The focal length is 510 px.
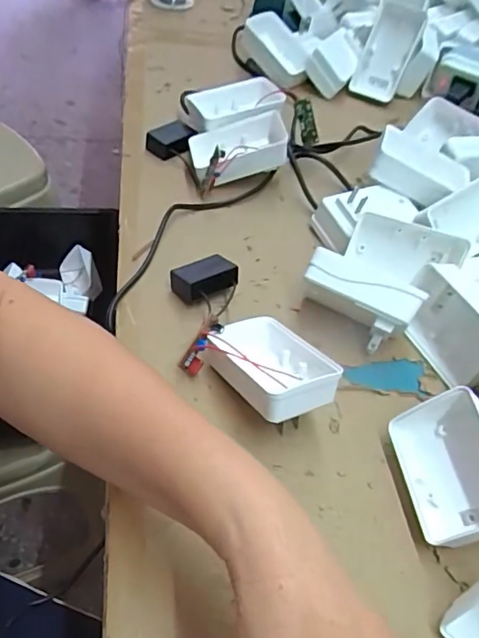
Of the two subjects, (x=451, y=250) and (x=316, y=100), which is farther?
(x=316, y=100)

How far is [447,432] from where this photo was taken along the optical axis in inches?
13.77

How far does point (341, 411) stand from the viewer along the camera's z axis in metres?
0.376

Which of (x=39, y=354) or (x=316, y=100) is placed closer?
(x=39, y=354)

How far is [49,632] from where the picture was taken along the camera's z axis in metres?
0.391

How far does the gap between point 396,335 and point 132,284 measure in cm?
22.0

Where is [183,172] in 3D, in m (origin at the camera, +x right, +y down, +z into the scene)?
(-0.062, -0.137, 0.565)

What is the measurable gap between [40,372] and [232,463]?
0.368ft

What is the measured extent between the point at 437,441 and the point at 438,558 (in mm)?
79

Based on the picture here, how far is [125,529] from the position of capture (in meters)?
0.282

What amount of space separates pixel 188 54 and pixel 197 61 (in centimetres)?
1.4

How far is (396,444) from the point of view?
34.5 cm

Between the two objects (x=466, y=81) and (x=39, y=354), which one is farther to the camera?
(x=466, y=81)

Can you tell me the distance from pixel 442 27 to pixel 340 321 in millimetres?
542

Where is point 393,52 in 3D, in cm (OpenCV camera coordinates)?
(17.3, -29.7, 72.9)

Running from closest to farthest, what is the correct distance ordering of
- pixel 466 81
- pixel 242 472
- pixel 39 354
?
1. pixel 242 472
2. pixel 39 354
3. pixel 466 81

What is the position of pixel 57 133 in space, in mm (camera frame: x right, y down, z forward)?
(-780, -730, 2288)

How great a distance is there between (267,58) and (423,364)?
1.621 feet

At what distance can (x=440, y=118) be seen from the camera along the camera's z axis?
628 millimetres

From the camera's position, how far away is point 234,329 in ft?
1.278

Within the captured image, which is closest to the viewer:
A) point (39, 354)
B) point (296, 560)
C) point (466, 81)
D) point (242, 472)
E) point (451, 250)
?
point (296, 560)

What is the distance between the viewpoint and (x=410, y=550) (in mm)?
304

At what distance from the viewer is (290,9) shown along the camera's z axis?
86.6 centimetres
